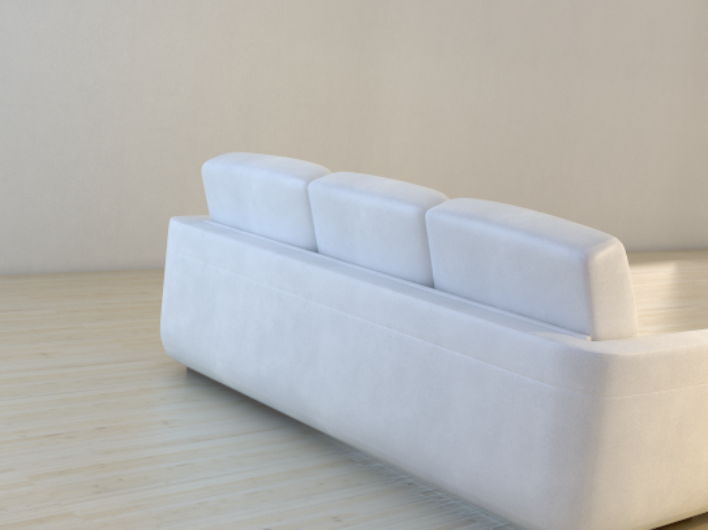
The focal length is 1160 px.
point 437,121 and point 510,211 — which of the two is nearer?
point 510,211

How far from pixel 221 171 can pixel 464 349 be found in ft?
4.67

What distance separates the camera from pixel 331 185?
3702mm

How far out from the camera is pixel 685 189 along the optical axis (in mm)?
9308

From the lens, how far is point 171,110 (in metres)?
6.25

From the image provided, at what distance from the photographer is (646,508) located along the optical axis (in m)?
2.99

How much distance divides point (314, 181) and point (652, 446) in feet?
4.69

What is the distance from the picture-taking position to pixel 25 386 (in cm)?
410

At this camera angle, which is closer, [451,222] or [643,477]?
[643,477]

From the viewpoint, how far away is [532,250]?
3.03 metres

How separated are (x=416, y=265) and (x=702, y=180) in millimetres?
6607

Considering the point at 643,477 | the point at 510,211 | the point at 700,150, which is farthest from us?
the point at 700,150

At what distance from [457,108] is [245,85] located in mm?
1639

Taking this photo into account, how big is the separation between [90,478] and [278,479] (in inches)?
20.2

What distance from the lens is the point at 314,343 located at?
12.0 feet

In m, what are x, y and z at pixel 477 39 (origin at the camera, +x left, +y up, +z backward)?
(-0.81, 1.49, -7.53)

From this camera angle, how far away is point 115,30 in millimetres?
5967

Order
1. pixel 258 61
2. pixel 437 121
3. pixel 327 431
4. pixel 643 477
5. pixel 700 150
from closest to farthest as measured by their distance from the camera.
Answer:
pixel 643 477 < pixel 327 431 < pixel 258 61 < pixel 437 121 < pixel 700 150

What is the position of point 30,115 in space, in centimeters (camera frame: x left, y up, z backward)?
(156, 73, -579)

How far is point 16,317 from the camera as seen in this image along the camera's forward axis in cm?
505

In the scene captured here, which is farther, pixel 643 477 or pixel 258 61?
pixel 258 61

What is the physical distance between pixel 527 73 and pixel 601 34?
2.72 ft

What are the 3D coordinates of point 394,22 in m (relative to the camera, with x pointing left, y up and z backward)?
(-0.25, 1.49, -7.07)
